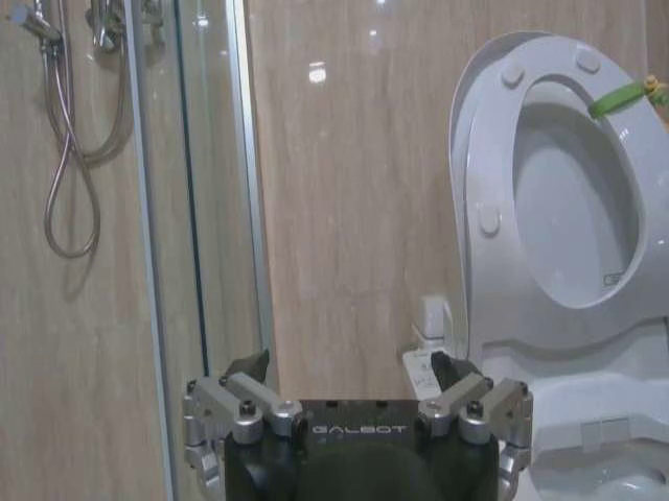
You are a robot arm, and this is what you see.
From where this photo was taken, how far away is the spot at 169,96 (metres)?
0.50m
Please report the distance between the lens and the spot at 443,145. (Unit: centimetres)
93cm
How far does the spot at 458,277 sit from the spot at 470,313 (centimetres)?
6cm
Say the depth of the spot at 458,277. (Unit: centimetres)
59cm
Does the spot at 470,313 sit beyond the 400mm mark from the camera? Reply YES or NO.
YES
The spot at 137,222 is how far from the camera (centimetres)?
95cm
